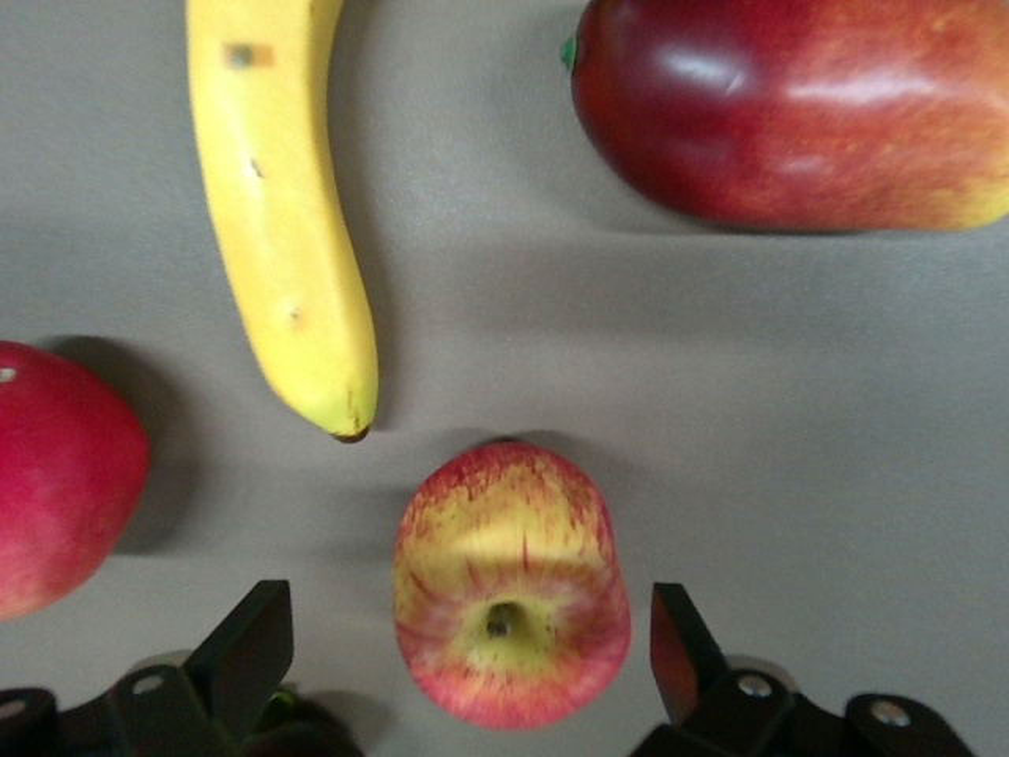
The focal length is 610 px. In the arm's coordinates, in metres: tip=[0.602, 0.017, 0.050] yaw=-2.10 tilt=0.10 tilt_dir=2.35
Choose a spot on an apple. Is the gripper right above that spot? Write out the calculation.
Apple: at (510, 598)
Going straight down, the gripper lands at: (471, 616)
Gap right in the image ≈ 0.011 m
Gap up in the image ≈ 0.010 m
Image right, in the arm's axes = (cos(yaw), sin(yaw)) = (cos(-2.10), sin(-2.10)) = (-0.505, -0.863)
Image up, in the arm's axes = (-sin(yaw), cos(yaw)) = (0.863, -0.505)
Move = gap right · image right + gap up · image up = 0.011 · (-0.505, -0.863) + 0.010 · (0.863, -0.505) = (0.003, -0.015) m
New position = tip + move = (0.602, 0.017) + (0.003, -0.015) = (0.605, 0.002) m
Distance to move = √(0.003² + (-0.015)²) = 0.015 m
Lined up (within 0.02 m)? 0.015 < 0.02, so yes
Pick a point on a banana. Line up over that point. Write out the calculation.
Banana: at (257, 51)
Going straight down, the gripper lands at: (471, 616)
Gap right in the image ≈ -0.051 m
Gap up in the image ≈ 0.146 m
Image right, in the arm's axes = (cos(yaw), sin(yaw)) = (cos(-2.10), sin(-2.10)) = (-0.505, -0.863)
Image up, in the arm's axes = (-sin(yaw), cos(yaw)) = (0.863, -0.505)
Move = gap right · image right + gap up · image up = -0.051 · (-0.505, -0.863) + 0.146 · (0.863, -0.505) = (0.152, -0.030) m
New position = tip + move = (0.602, 0.017) + (0.152, -0.030) = (0.754, -0.013) m
Distance to move = √(0.152² + (-0.030)²) = 0.155 m
Lined up before the move (within 0.02 m)? 0.155 ≥ 0.02, so no
